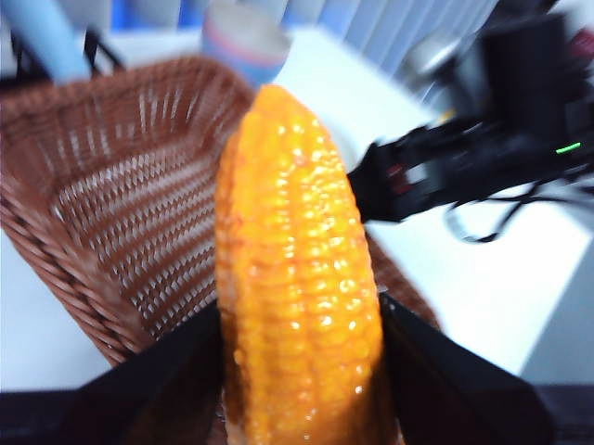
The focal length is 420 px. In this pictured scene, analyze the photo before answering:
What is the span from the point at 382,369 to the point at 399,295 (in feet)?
0.780

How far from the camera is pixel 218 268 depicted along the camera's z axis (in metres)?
0.107

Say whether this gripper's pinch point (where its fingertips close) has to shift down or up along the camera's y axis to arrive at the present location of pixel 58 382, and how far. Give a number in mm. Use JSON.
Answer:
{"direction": "down", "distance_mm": 97}

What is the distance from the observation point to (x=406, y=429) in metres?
0.105

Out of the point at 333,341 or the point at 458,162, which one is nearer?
the point at 333,341

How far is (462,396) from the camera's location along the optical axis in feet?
0.249

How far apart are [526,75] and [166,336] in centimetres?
27.3

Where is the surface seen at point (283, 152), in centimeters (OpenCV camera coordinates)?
(-0.5, -1.7, 10.3)

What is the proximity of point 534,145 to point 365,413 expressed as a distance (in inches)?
10.14

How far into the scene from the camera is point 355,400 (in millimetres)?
97

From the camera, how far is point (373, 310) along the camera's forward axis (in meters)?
0.107

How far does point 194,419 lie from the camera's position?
0.097 m

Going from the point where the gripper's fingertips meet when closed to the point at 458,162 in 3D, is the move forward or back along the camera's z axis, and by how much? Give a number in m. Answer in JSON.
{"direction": "forward", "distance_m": 0.168}

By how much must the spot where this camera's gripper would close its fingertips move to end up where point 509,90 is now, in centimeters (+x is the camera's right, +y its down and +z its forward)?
(13.5, -11.5, 14.7)

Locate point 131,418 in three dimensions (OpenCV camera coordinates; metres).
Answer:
(-0.028, 0.032, 0.069)

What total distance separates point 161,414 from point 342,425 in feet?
0.130

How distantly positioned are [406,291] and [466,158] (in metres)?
0.111

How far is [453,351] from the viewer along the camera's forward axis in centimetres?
9.3

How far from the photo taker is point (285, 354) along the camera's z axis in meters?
0.094

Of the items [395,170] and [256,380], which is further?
[395,170]

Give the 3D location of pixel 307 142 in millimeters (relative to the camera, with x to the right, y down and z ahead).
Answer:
(1, -21, 107)

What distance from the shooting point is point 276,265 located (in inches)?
3.81

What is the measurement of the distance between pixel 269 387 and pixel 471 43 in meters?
0.282

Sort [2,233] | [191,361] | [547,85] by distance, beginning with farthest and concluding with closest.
1. [2,233]
2. [547,85]
3. [191,361]

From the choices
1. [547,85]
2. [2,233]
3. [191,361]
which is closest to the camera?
[191,361]

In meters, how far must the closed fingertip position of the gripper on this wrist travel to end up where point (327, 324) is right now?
0.037

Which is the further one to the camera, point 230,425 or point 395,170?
point 395,170
